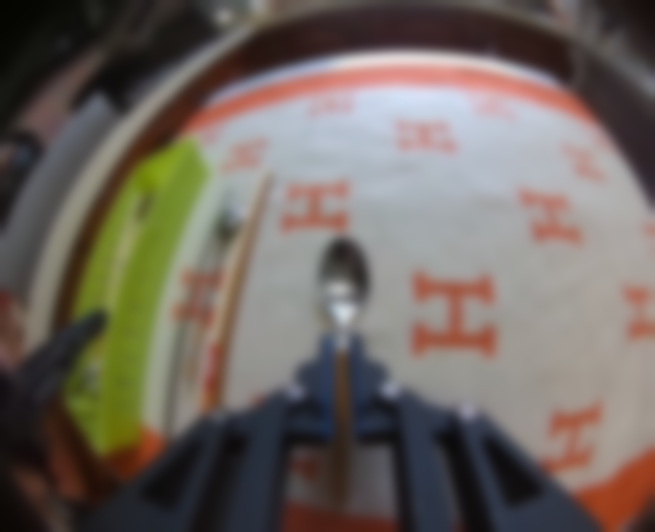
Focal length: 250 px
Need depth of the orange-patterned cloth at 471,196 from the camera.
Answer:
5.8 inches.
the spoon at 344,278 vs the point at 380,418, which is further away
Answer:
The spoon at 344,278.
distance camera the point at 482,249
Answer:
5.3 inches.
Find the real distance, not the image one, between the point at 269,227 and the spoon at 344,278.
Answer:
2.9 inches.
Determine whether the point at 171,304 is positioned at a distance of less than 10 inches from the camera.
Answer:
Yes.
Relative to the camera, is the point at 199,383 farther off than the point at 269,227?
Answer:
No.
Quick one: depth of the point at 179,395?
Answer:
5.6 inches.
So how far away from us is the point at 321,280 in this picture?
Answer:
5.7 inches.
